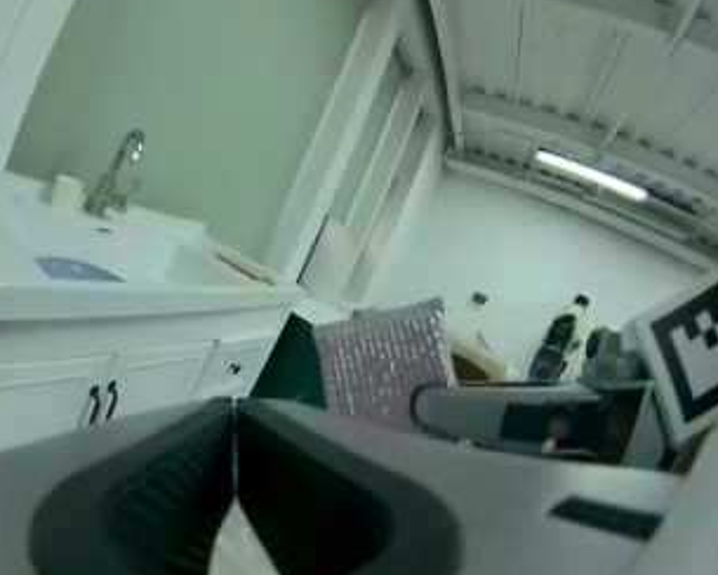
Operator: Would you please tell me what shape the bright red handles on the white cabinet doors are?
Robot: The handles are black and curved.
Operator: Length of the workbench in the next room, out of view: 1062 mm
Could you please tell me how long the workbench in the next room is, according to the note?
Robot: 1062 mm
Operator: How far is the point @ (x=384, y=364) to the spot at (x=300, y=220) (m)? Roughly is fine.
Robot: 1.9 m
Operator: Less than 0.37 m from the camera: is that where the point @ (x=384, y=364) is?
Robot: yep
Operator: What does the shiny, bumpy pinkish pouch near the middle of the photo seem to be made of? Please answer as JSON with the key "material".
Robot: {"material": "bubble wrap-like plastic"}
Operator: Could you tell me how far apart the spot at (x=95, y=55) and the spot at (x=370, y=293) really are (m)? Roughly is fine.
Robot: 3.5 m
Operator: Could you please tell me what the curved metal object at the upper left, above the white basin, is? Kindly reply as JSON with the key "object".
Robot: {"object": "faucet"}
